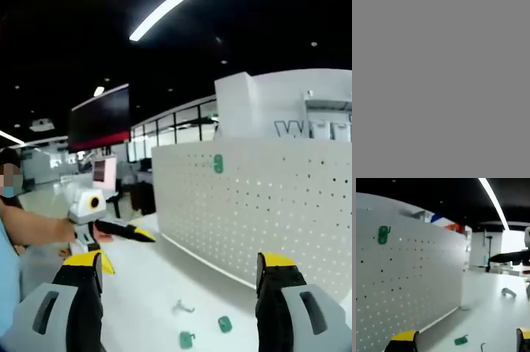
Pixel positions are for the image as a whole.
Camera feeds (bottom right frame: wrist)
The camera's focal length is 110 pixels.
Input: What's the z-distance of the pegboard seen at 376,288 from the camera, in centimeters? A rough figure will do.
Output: 23 centimeters from the camera.
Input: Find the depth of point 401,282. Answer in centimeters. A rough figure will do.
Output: Looks like 29 centimeters.
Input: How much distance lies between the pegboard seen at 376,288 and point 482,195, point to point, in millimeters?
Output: Estimated: 3490 millimeters.
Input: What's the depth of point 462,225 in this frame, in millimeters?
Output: It's roughly 4825 millimeters from the lens.
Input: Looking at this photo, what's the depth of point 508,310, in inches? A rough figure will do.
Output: 19 inches or so.
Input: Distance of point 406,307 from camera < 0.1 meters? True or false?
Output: False.
